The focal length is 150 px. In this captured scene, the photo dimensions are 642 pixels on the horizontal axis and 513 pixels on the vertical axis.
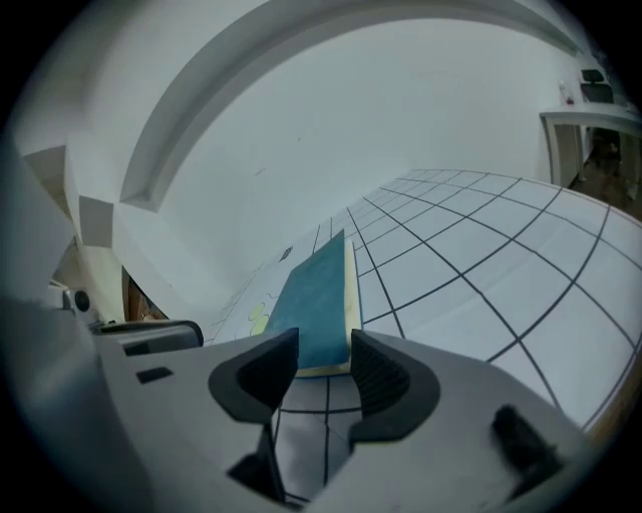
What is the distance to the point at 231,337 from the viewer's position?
266mm

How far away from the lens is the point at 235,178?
1.586 feet

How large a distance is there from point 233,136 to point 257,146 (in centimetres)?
10.7

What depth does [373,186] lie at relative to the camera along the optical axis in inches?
19.16

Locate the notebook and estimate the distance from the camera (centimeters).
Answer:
(318, 301), 15.4 centimeters

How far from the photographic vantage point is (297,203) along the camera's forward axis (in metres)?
0.526

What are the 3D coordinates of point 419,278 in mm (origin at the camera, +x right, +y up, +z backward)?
(93, -21, -132)

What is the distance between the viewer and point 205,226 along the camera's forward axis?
575 millimetres

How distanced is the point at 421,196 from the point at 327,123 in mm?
383

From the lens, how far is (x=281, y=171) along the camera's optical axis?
474 mm

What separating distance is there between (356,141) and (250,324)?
58.4 cm

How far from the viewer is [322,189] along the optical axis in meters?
0.501

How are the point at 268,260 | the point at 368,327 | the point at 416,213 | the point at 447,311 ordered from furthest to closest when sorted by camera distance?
the point at 268,260 → the point at 416,213 → the point at 368,327 → the point at 447,311

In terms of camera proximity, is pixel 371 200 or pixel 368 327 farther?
pixel 371 200

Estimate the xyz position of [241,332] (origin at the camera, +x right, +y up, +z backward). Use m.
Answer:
(-0.161, -0.149, -0.258)

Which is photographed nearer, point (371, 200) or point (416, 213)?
point (416, 213)

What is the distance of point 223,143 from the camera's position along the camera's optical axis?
41.9 cm

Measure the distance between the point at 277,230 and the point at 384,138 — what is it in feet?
1.668
